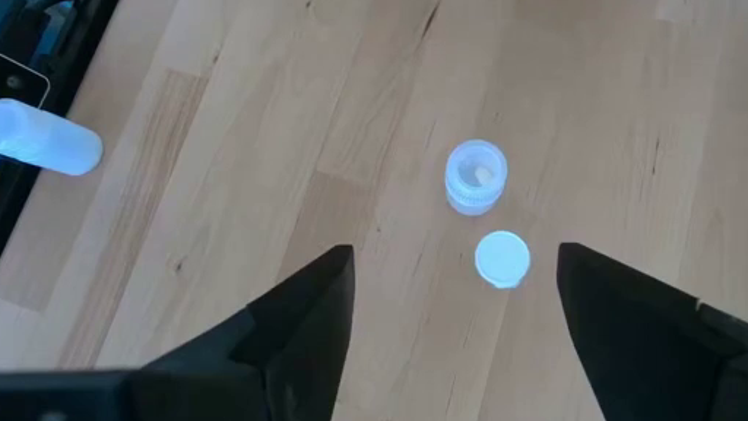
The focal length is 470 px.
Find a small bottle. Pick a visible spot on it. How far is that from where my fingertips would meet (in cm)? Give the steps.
Where the fingertips would meet: pixel (467, 264), depth ~ 10.9 cm
Small bottle: pixel (21, 132), depth ~ 27.2 cm
Ahead = object depth - fingertip depth = 27.2 - 10.9 = 16.3 cm
Right of the fingertips ~ -24.3 cm
Down from the fingertips ~ -4.8 cm
Straight-line distance = sqrt(ahead**2 + right**2 + down**2) = sqrt(16.3**2 + (-24.3)**2 + (-4.8)**2) = 29.7 cm
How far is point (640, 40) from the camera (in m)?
0.31
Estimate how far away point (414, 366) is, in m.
0.28
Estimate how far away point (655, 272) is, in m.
0.28
